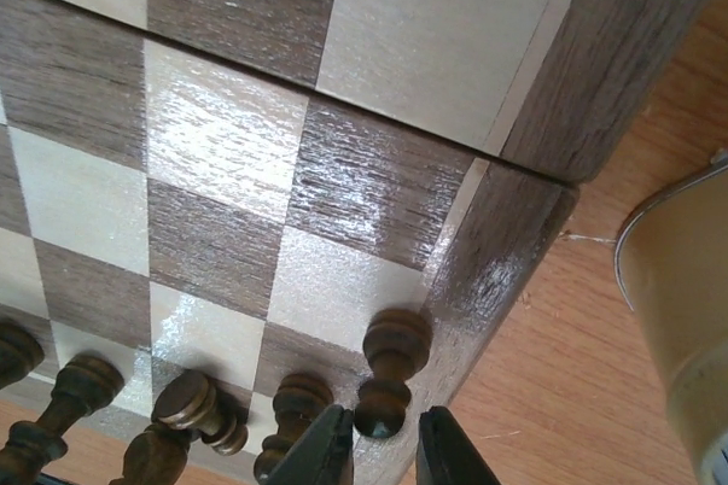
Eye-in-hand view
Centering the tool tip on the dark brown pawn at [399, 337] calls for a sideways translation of 0.2cm right.
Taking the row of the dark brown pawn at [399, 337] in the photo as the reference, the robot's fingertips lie below it.
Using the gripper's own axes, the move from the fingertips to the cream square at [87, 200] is 6.8cm left, 3.7cm up and 2.9cm forward.
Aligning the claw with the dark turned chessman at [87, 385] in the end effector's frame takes 8.7cm left and 2.0cm down.
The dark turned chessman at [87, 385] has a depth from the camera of 13.4cm.
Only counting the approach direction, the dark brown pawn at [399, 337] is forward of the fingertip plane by 1.6cm.
